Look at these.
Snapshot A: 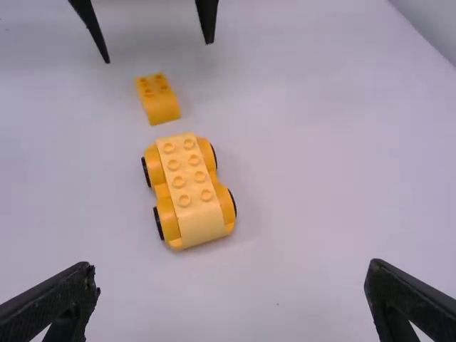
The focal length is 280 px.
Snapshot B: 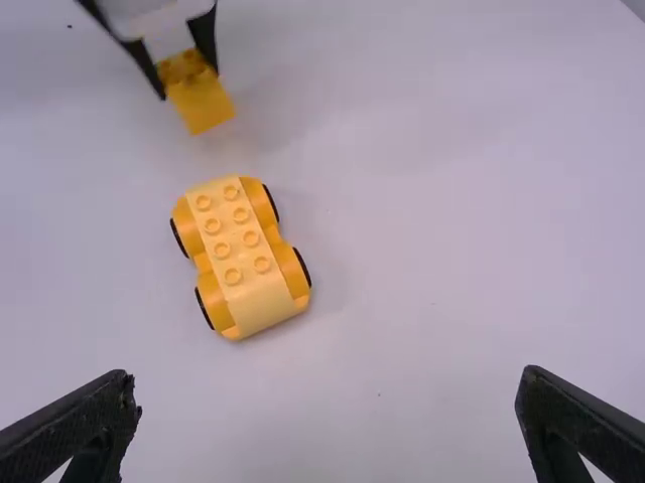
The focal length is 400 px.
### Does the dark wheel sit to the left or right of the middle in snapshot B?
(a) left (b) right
a

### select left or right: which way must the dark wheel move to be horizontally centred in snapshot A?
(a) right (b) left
a

